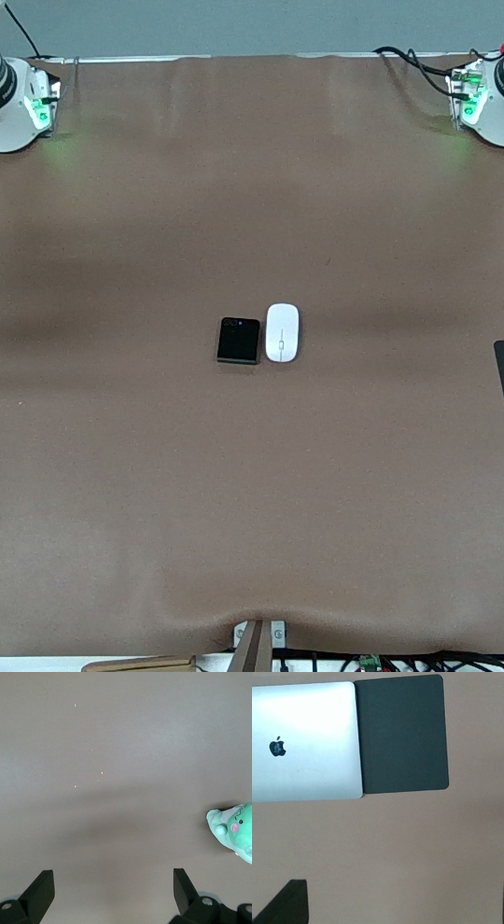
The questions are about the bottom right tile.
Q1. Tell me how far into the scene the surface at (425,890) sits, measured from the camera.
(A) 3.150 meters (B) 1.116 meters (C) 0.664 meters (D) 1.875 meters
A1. C

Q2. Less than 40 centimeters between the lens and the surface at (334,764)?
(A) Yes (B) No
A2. B

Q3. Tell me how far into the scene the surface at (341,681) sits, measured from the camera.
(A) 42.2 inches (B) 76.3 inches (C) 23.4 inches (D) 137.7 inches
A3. C

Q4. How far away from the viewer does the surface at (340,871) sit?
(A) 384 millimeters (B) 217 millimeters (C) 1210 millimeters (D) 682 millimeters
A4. D

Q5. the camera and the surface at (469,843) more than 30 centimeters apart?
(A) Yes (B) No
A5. A

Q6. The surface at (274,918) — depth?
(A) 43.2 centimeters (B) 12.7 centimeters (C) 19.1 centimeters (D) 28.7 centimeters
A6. B

